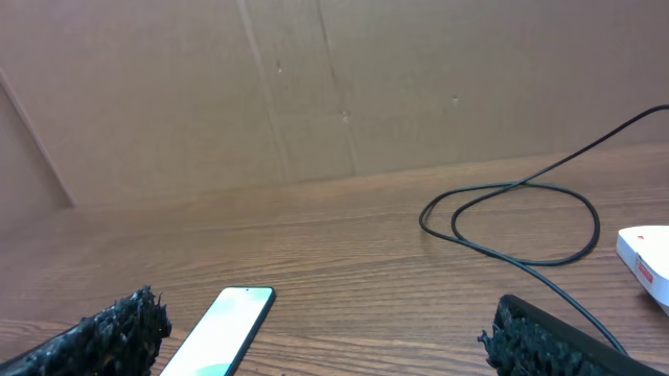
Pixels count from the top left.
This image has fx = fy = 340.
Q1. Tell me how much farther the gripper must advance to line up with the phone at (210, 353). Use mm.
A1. 164 millimeters

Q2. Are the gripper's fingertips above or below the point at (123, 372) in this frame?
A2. Above

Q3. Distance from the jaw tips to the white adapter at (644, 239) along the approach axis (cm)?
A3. 18.4 centimeters

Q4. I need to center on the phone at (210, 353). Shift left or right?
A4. Left

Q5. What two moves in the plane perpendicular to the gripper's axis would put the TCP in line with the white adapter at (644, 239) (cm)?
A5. 27.8 centimeters right, 9.7 centimeters down

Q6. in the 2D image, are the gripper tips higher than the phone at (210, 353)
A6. Yes

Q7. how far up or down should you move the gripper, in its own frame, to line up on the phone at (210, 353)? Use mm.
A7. 220 millimeters down

